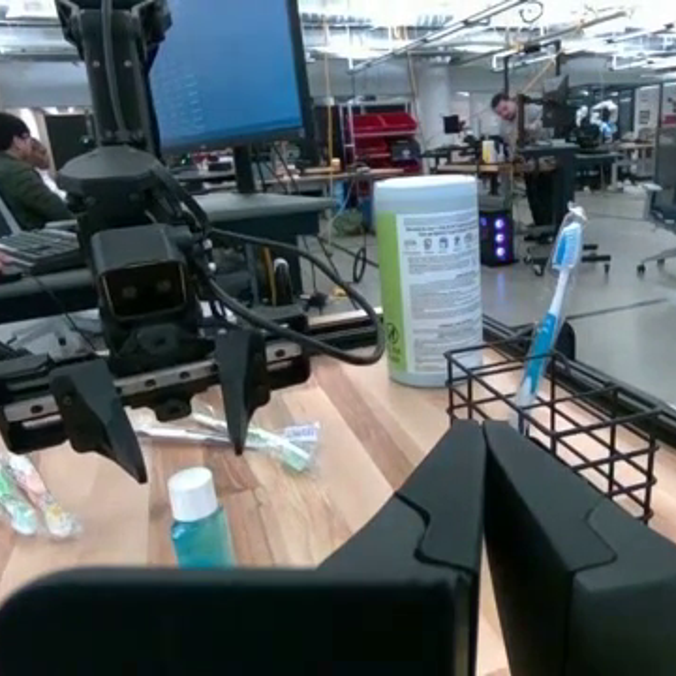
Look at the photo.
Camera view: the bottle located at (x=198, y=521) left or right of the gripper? left
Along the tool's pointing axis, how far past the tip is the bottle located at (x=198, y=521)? around 14.6 centimeters
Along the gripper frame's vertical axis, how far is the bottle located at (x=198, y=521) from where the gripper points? down by 13.0 centimeters
